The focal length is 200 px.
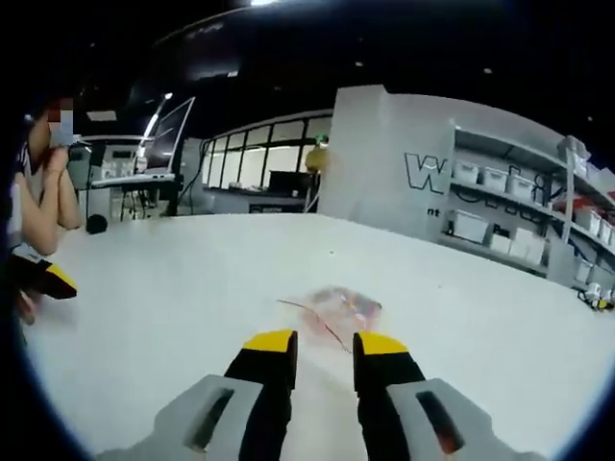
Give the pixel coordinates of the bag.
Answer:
(335, 305)

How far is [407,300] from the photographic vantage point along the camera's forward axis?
264mm

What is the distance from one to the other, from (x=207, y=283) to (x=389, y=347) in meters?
0.225

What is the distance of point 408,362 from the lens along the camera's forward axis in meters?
0.068

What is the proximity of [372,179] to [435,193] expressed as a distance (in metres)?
0.866

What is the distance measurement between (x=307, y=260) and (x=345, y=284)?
103mm

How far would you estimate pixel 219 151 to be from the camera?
4780mm

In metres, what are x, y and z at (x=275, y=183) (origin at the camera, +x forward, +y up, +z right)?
(3.648, 1.025, -0.814)

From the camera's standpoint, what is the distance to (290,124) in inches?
153.38

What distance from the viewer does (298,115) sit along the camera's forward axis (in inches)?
146.68

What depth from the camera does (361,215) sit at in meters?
2.706

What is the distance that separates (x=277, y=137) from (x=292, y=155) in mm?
674

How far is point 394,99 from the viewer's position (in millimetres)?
2244

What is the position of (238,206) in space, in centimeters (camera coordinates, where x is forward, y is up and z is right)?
(221.3, 37.9, -93.0)

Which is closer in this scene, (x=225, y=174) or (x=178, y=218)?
(x=178, y=218)

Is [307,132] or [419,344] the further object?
[307,132]

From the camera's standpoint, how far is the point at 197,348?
0.123 metres

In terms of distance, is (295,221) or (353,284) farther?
(295,221)
